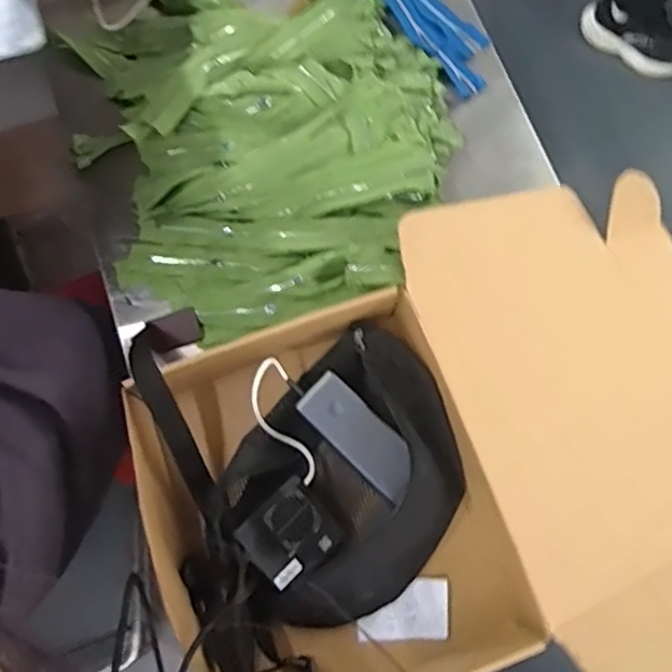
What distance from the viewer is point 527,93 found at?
181.0 centimetres

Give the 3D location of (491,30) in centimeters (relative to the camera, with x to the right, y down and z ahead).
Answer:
(43.6, -85.5, 179.4)

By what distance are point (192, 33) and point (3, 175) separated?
78.9cm

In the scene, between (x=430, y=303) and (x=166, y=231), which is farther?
(x=166, y=231)

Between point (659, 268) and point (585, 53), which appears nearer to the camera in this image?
point (659, 268)

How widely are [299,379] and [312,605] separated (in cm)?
20.7

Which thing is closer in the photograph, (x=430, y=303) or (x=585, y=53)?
(x=430, y=303)

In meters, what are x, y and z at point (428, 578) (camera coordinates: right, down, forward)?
(0.085, 0.224, 0.591)

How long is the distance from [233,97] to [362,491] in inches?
16.22

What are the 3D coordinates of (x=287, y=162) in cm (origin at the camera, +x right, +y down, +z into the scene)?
(-4.8, -17.2, 63.3)

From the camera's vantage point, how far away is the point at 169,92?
640 millimetres

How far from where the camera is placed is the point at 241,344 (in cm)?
57.2

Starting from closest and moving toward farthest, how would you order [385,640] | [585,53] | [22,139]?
[385,640] < [22,139] < [585,53]

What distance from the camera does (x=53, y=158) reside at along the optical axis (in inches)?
51.32

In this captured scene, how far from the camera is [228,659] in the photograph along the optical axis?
21.88 inches

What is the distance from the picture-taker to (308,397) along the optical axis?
0.581 metres

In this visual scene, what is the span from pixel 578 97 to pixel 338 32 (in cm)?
127.8

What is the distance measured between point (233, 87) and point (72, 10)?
1.211ft

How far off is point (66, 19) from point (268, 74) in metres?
0.389

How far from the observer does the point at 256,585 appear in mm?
558

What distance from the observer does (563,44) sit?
5.568 ft

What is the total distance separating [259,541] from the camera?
54.4 cm

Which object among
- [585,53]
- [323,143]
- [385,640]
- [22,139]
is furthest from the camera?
[585,53]
